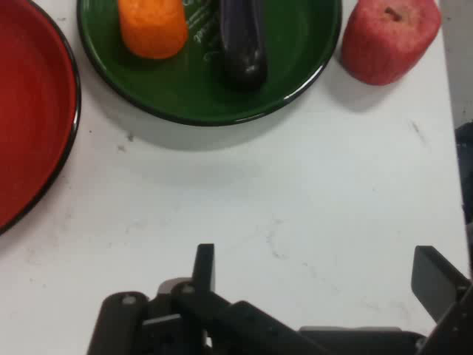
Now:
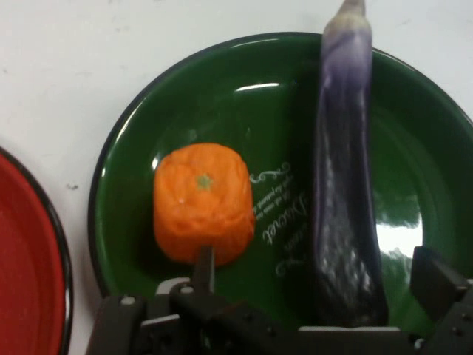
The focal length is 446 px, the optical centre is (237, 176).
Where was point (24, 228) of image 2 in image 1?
[36, 38]
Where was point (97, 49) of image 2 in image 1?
out of view
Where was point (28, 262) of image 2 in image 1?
[42, 61]
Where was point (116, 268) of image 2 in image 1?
[100, 53]
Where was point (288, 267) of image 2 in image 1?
[211, 55]
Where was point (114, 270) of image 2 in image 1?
[100, 54]
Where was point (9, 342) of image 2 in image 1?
[39, 109]
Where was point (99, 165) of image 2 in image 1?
out of view
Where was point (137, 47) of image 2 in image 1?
out of view
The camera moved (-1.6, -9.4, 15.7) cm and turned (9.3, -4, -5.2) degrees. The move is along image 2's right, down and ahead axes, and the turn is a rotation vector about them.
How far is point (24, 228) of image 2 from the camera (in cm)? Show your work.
Same point in image 1: (36, 38)
Lens distortion: small
With the camera's turn undone = (36, 38) rotated by (-9.3, 4, 5.2) degrees = (88, 102)
Disparity in y = 102 - 228 = -126 px
Pixels from centre = 102 - 176 = -74 px
Depth = (focal length * move down - pixels from centre * move ahead) / disparity = (446 * (-9.4) - (-74) * 15.7) / (-126) = (-4192.4 - (-1161.8)) / (-126) = -3030.6 / (-126) = 24.1 cm
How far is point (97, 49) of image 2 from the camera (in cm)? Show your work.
Same point in image 1: out of view, so can't triangulate
Estimated depth ~ 31.7 cm
